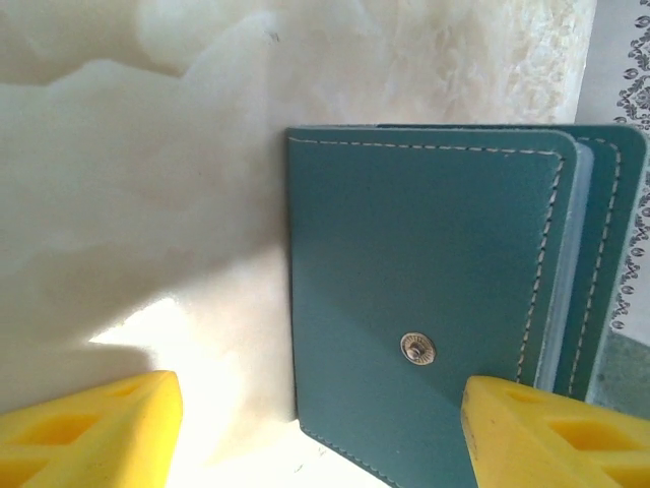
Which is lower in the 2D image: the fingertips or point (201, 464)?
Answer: point (201, 464)
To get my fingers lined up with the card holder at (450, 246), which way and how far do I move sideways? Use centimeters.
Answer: right 2.8
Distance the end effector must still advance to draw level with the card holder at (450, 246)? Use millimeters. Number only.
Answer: 10
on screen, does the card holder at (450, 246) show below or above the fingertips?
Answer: above
